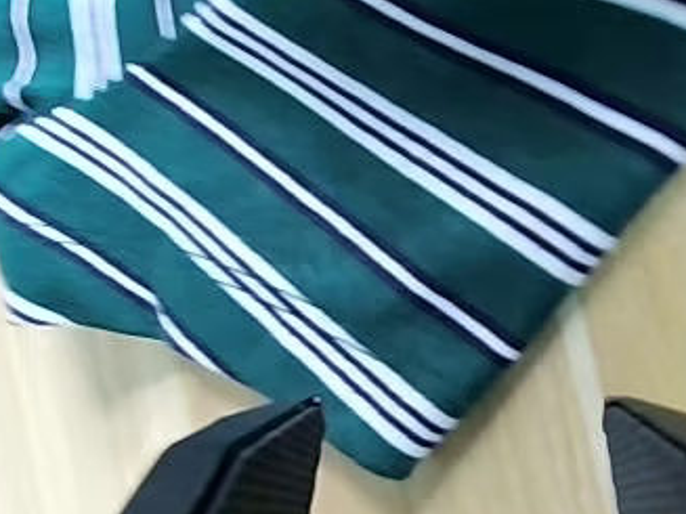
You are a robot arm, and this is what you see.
Question: Compute the depth of the spot at x=156, y=473 in camera coordinates. Use millimeters. A rough figure will do. Digits only.
Answer: 73

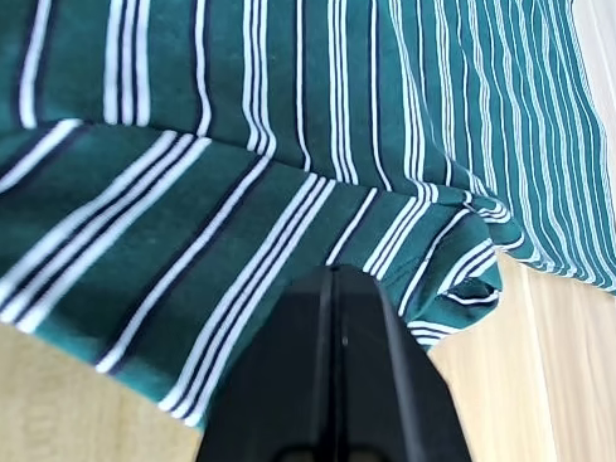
Question: Compute the depth of the spot at x=326, y=175 in camera coordinates. Use millimeters. A rough figure will do. Digits only.
Answer: 160

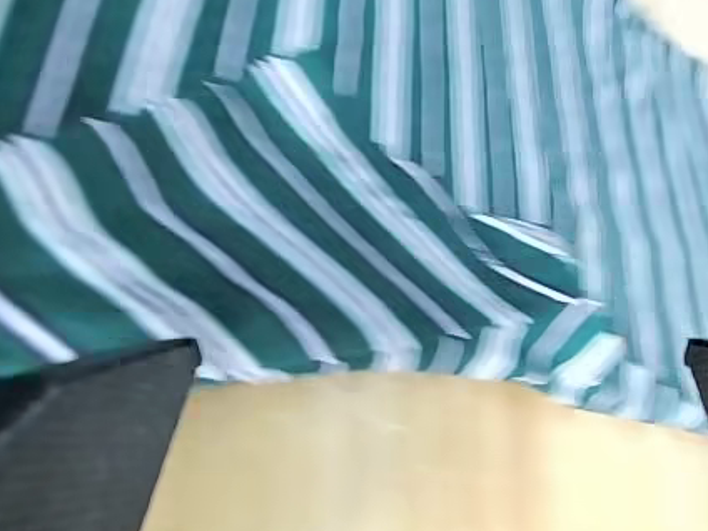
Question: Compute the depth of the spot at x=535, y=378 in camera coordinates. Use millimeters. A rough figure will do. Digits only.
Answer: 193

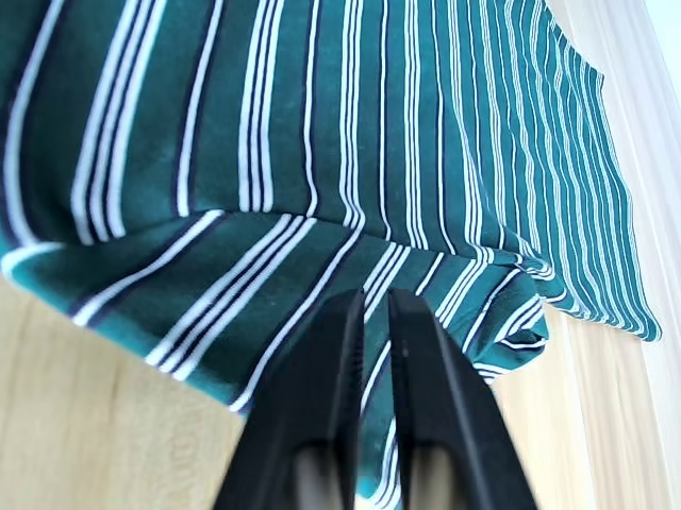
Question: Compute the depth of the spot at x=55, y=220 in camera coordinates. Use millimeters. A rough figure will do. Digits only.
Answer: 85

